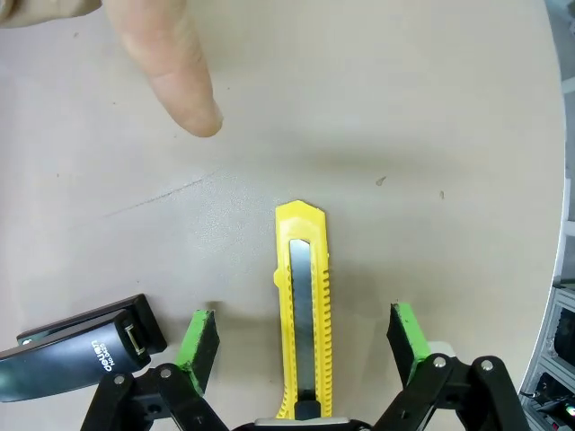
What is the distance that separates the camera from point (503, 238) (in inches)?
6.11

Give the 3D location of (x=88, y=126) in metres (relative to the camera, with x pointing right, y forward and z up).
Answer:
(-0.110, 0.150, 0.053)

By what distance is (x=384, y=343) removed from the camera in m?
0.16

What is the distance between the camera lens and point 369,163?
0.497ft

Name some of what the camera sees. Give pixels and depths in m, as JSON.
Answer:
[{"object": "yellow knife", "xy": [303, 270], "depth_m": 0.151}]

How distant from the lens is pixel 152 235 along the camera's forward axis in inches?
6.14

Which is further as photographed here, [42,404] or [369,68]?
[42,404]

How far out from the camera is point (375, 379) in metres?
0.16

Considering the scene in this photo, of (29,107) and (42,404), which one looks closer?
(29,107)

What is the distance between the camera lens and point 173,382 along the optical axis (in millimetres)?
89

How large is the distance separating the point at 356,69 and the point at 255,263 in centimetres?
10.9

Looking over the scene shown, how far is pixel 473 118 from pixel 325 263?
11.1cm

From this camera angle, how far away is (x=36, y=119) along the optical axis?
150mm

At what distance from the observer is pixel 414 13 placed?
142 millimetres

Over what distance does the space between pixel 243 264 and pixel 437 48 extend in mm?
153

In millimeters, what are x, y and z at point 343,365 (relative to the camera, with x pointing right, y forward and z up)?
(30, 162, -76)

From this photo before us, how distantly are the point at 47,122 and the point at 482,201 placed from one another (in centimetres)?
25.4
